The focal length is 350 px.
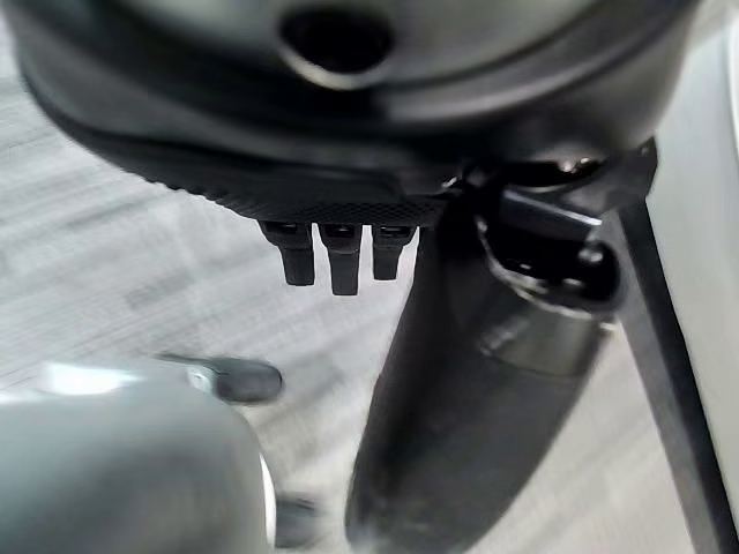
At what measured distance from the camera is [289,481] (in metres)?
0.559

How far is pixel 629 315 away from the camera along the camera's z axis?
0.763 m

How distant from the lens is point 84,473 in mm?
147

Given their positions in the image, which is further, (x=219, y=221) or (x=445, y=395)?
(x=219, y=221)

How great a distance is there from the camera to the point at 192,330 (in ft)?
1.708

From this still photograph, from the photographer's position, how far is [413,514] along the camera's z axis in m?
0.092

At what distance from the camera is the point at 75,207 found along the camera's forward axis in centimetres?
48.3

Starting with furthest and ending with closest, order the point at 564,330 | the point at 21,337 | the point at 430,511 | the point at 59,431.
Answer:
the point at 21,337 → the point at 59,431 → the point at 430,511 → the point at 564,330

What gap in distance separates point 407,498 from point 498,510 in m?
0.024

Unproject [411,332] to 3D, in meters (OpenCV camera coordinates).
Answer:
(0.006, 0.009, 0.079)

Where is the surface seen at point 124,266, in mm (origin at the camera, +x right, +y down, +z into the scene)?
(-373, -36, 499)

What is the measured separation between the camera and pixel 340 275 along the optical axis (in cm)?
15.6

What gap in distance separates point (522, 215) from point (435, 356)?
3.2cm

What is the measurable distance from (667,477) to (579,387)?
41.82 inches

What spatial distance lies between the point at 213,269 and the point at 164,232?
8.3 cm

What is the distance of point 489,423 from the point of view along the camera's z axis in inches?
2.89

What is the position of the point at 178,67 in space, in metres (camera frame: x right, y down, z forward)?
(-0.026, -0.028, 0.044)

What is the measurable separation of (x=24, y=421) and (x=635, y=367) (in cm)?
95.4

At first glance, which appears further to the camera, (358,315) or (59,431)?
(358,315)

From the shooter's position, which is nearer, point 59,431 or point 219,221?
point 59,431

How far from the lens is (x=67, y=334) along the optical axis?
483 mm

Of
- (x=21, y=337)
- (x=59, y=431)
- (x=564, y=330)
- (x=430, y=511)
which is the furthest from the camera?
(x=21, y=337)

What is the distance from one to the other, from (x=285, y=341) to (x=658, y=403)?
842 millimetres
